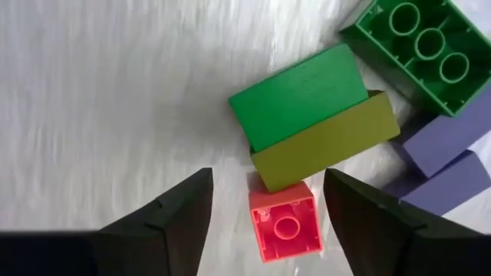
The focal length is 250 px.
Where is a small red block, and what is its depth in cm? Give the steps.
Position in the image: (285, 222)
Edge pixels: (280, 191), (291, 256)
Size in pixels = √((291 - 280)² + (256 - 191)²) = 66 px
Actual size ≈ 3.5 cm
Distance = focal length × actual size / size in pixels = 250 × 3.5 / 66 = 13.3 cm
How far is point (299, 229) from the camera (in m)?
0.126
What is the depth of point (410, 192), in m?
0.130
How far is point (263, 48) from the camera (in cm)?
12.7
